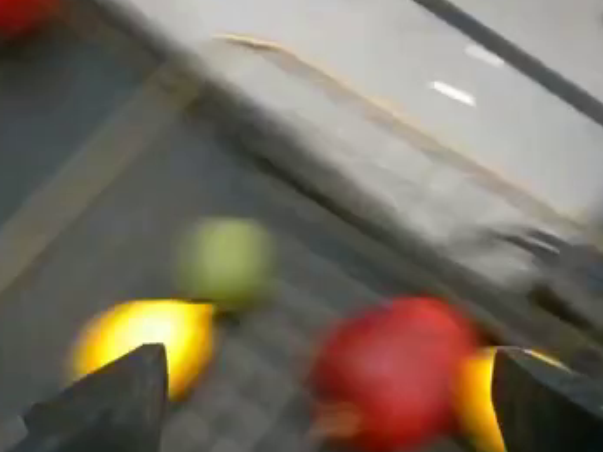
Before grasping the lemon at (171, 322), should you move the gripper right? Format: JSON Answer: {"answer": false}
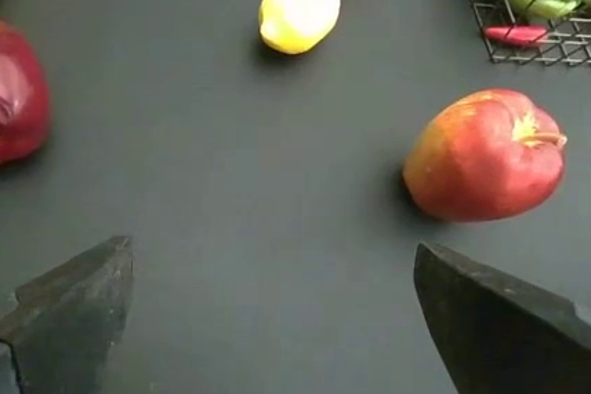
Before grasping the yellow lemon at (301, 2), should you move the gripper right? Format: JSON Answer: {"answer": true}
